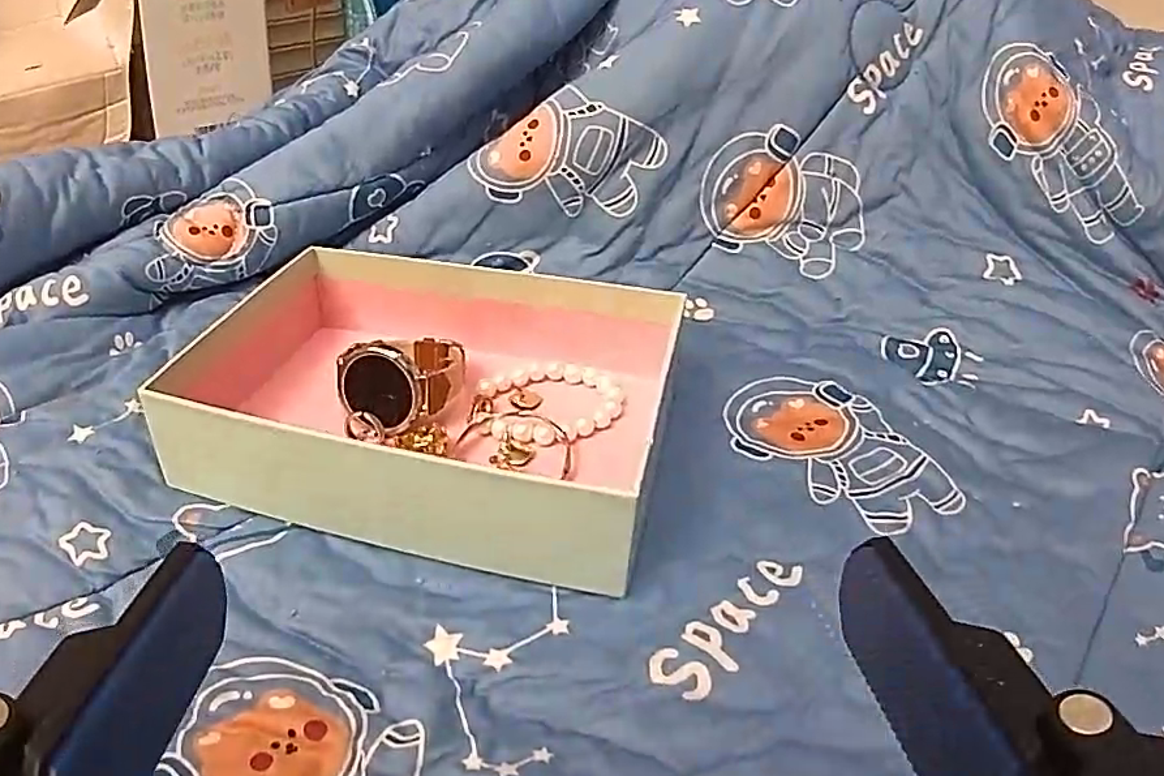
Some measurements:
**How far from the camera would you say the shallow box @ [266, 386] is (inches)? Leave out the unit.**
15.2

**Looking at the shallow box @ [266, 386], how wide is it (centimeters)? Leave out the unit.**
21.4

